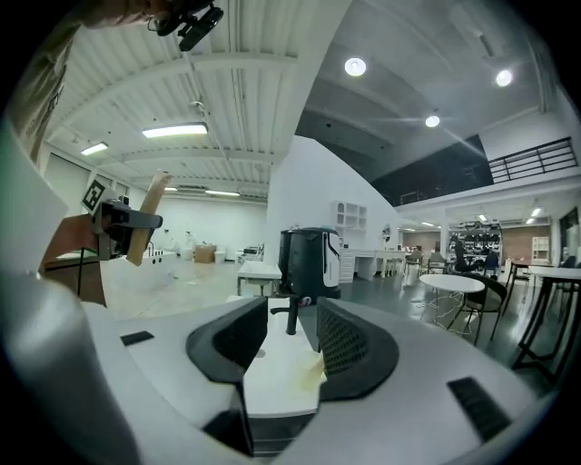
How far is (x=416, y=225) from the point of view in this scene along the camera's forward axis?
641.6 cm

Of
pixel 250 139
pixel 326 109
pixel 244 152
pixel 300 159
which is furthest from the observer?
pixel 326 109

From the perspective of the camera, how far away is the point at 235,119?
169.7cm

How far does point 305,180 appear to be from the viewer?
3.24 m

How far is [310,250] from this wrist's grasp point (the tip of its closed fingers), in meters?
1.74

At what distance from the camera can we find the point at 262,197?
5540mm

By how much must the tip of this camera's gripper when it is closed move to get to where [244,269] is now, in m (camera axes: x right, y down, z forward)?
(-0.563, 0.414, 1.440)

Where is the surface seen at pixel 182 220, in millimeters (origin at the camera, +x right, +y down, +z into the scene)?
(-4625, -414, 4876)

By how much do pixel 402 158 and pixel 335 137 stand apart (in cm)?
355.2

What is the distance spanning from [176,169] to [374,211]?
19.979ft

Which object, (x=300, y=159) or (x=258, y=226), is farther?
(x=258, y=226)

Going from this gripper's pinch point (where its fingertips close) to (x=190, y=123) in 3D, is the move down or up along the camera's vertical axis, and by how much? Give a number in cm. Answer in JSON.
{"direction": "up", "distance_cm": 153.1}

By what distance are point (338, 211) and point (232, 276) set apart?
10.834ft

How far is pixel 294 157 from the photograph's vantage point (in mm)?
3184

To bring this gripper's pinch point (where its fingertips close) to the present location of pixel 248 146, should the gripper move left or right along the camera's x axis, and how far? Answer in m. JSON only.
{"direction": "left", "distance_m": 0.881}

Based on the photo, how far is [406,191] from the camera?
603.0 centimetres

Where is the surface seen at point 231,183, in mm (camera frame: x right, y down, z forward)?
(-2001, -1530, 4111)

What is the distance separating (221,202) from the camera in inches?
208.82

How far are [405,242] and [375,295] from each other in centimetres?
959.6

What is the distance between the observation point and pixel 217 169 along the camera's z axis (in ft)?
11.12

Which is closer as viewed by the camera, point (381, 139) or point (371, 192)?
point (371, 192)

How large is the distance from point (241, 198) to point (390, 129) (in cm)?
758.9

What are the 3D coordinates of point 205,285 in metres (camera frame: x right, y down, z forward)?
(-1.925, 1.231, 2.617)

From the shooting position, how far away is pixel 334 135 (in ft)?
19.57

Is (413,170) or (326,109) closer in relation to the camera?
(326,109)

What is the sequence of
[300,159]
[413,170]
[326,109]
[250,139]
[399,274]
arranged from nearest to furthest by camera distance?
[250,139] < [300,159] < [399,274] < [326,109] < [413,170]

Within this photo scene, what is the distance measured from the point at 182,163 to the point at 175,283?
307.8 centimetres
